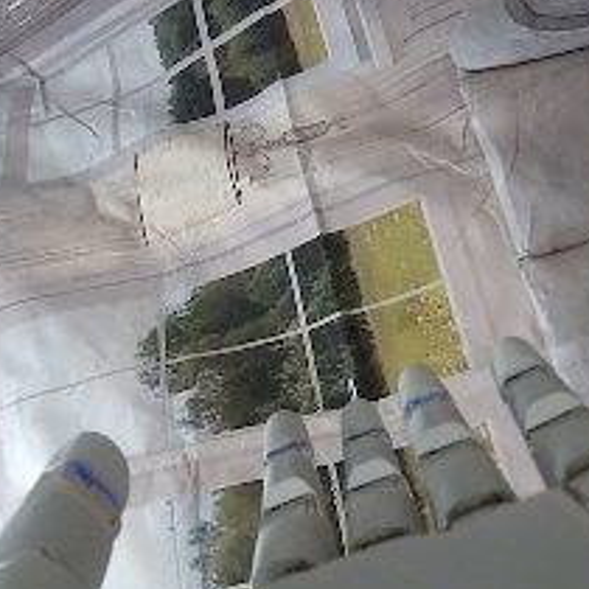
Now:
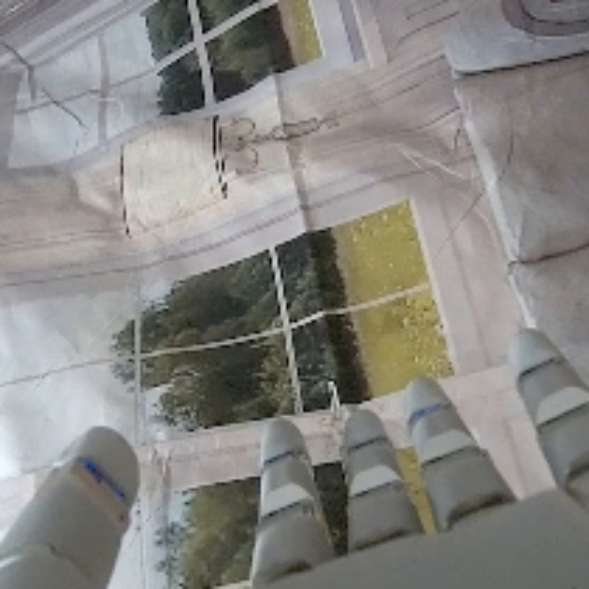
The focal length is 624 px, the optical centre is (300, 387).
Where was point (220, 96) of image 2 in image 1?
[230, 103]
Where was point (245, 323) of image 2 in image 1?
[264, 326]
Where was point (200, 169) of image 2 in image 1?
[214, 176]
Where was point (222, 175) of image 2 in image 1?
[236, 181]
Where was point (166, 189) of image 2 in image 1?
[182, 197]
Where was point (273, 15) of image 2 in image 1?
[278, 19]
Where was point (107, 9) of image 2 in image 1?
[115, 19]
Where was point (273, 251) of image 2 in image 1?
[289, 254]
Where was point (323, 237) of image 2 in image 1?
[337, 239]
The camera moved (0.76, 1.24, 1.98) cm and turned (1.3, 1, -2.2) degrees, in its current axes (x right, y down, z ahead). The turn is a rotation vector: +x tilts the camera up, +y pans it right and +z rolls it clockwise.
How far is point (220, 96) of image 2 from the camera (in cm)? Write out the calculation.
In image 1: (230, 103)
Lens distortion: small, but non-square pixels can throw off triangulation
Depth ≈ 63.8 cm
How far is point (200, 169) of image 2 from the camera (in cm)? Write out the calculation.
In image 1: (214, 176)
Lens distortion: small, but non-square pixels can throw off triangulation
Depth ≈ 59.9 cm
